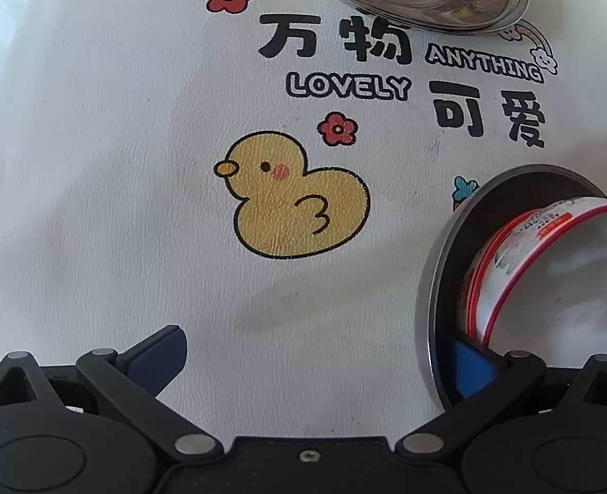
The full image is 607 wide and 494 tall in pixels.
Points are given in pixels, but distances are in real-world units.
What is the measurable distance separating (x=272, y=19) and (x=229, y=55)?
0.04 meters

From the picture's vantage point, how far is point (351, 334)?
0.572 feet

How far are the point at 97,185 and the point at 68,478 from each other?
0.15m

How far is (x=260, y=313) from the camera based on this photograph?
0.563 feet

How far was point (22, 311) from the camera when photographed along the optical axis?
156mm

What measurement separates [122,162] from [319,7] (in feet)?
0.46

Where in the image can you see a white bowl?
(571, 286)

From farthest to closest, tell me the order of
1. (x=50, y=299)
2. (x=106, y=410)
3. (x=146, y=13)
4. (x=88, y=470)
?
(x=146, y=13) > (x=50, y=299) > (x=106, y=410) > (x=88, y=470)

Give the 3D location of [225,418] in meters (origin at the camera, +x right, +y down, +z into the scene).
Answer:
(-0.036, 0.078, 0.163)

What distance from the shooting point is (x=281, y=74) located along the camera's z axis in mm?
188

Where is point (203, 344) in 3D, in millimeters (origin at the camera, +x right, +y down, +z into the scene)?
(-45, 44, 167)

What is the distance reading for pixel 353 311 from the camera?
17.6cm

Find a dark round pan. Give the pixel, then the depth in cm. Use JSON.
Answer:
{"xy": [441, 296], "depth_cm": 12.5}

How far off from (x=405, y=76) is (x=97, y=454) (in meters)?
0.21

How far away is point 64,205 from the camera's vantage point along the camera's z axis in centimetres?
16.7

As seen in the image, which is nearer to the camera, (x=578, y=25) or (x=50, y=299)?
(x=50, y=299)

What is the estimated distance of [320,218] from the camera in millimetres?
180

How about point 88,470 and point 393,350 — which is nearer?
point 88,470

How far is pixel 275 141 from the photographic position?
0.18 m
